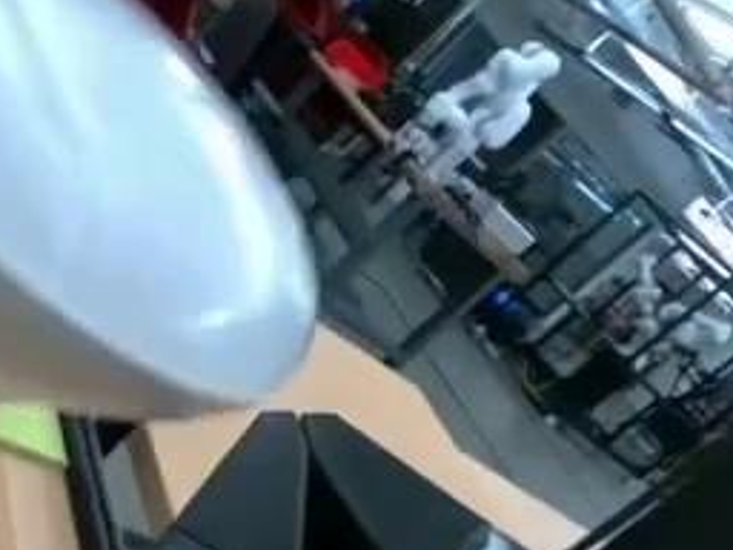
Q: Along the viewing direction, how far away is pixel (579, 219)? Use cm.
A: Approximately 565.4 centimeters.
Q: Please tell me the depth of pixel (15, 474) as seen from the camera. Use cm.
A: Approximately 54.5 centimeters.
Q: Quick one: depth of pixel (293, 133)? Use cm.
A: Approximately 389.2 centimeters.
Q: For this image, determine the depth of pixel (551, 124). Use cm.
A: Approximately 553.5 centimeters.
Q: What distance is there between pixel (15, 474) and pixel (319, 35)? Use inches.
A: Approximately 138.9 inches.
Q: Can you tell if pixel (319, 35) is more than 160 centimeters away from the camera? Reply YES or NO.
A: YES.
